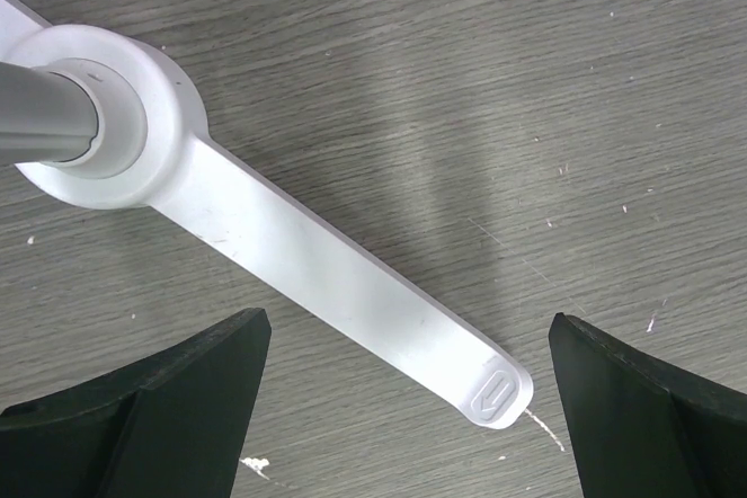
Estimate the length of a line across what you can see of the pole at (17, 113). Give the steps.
Actual size ≈ 2.2 cm
Edge pixels: (17, 65), (17, 162)
Apparent size = 162 − 65 = 97 px
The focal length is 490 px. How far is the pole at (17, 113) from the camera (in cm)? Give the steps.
Depth = focal length × actual size / apparent size = 490 × 2.2 / 97 = 11.1 cm
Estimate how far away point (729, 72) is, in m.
0.203
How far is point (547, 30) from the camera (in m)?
0.190
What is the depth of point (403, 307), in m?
0.187
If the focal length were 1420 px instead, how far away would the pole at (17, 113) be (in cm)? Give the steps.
Depth = focal length × actual size / apparent size = 1420 × 2.2 / 97 = 32.2 cm
